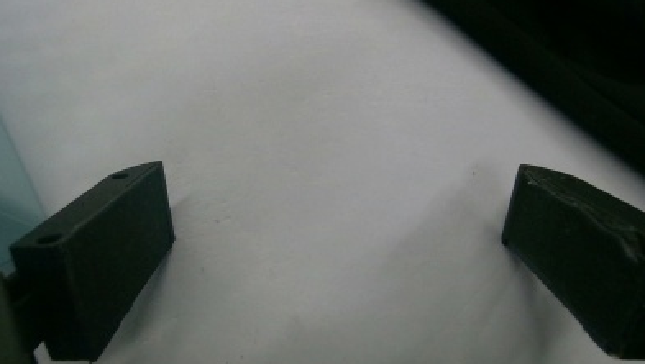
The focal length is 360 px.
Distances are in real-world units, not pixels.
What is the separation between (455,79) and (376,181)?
5.0cm

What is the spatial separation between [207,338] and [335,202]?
0.048m

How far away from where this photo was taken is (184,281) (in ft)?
0.298

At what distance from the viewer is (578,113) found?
11.8cm

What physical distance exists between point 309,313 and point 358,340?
1.4 centimetres

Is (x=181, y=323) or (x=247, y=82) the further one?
(x=247, y=82)

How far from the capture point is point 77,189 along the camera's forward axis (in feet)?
0.330

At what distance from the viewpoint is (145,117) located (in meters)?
0.112

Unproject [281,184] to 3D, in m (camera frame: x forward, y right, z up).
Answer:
(0.104, -0.012, -0.001)

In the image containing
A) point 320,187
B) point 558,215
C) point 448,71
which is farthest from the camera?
point 448,71

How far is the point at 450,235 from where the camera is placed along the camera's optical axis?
0.100 metres

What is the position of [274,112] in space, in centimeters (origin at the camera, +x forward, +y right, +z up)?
(11.5, -1.5, 2.2)

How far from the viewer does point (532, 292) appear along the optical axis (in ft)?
0.308

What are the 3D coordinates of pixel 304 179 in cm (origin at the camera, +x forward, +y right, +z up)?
(10.5, -0.5, 0.1)

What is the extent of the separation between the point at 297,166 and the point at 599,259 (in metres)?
0.073

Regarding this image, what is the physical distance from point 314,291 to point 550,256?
5.4 cm

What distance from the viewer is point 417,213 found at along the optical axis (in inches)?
4.01

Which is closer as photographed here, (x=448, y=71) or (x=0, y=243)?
(x=0, y=243)

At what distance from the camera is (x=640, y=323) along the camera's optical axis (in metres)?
0.056

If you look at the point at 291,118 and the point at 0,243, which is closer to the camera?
the point at 0,243

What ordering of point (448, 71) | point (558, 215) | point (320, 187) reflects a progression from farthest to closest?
point (448, 71), point (320, 187), point (558, 215)

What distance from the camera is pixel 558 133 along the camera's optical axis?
4.60 inches

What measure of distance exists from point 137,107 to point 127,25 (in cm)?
3.8
